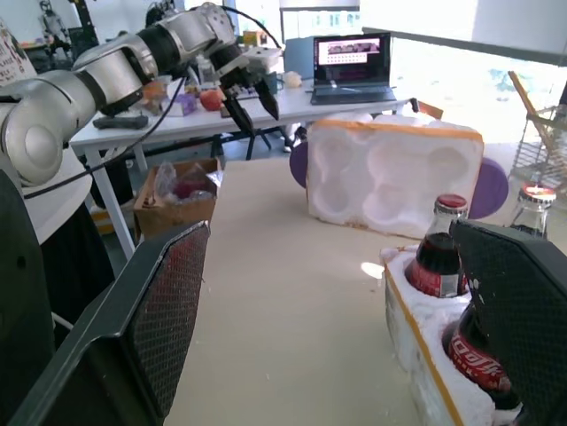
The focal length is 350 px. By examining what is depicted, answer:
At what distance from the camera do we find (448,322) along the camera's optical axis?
307 millimetres

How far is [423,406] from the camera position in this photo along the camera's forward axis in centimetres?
30.4

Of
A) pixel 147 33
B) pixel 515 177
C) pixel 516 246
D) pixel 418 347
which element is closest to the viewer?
pixel 516 246

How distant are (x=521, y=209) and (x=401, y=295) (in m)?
0.14

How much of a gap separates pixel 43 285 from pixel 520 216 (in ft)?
1.45

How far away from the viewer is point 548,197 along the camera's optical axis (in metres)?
0.31

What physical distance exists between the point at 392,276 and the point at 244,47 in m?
0.41

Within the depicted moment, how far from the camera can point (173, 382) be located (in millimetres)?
70

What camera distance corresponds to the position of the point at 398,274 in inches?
14.35

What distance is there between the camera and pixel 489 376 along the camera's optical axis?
0.847ft

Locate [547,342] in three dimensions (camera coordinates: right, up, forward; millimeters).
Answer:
(50, -24, 64)

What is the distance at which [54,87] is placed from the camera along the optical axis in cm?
36.0

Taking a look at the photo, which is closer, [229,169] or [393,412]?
[393,412]

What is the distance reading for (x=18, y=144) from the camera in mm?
314

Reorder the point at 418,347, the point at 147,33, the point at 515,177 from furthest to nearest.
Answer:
the point at 515,177
the point at 147,33
the point at 418,347

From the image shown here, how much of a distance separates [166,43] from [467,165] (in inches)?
17.03

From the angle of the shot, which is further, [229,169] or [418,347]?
[229,169]

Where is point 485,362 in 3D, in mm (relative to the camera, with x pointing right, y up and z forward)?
(152, -111, 256)

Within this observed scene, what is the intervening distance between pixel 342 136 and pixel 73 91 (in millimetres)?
349

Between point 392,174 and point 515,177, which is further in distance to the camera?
point 515,177

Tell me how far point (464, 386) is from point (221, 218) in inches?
18.94

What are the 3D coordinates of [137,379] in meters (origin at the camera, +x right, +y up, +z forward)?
(-0.025, -0.029, 0.061)

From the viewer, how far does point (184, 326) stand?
0.08 m
